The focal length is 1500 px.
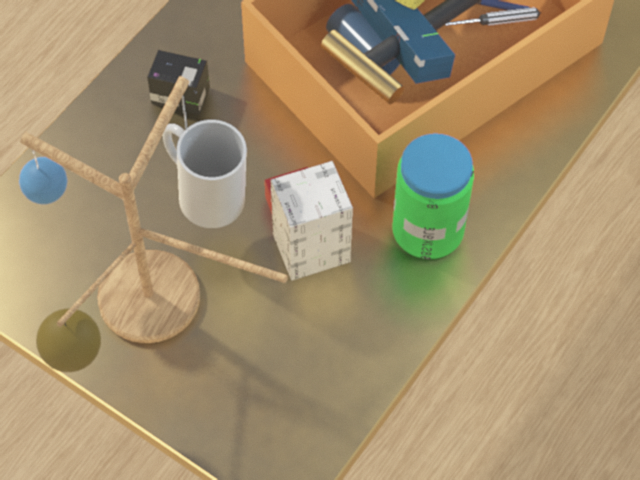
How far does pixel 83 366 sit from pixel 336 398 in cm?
30.1

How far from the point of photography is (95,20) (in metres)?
2.96

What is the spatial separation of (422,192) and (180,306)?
0.31m

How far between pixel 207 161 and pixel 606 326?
113.6 centimetres

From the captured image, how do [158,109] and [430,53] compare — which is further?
[158,109]

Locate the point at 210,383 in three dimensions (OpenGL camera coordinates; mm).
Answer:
(-124, -162, -1696)

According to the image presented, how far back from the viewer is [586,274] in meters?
2.68

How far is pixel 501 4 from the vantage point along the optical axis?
1950 millimetres

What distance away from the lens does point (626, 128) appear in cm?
283.7

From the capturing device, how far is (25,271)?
1.77m

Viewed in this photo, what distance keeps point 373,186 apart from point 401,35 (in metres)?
0.18

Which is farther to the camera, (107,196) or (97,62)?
(97,62)

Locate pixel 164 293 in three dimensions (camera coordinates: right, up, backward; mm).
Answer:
(-180, -62, -1736)

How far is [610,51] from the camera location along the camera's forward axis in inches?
75.93

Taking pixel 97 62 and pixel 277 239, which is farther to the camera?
pixel 97 62

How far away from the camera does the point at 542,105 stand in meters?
1.89

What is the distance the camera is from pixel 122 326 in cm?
171.5

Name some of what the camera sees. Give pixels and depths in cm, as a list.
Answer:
- pen (502, 5): 195.0 cm
- hammer (386, 51): 177.1 cm
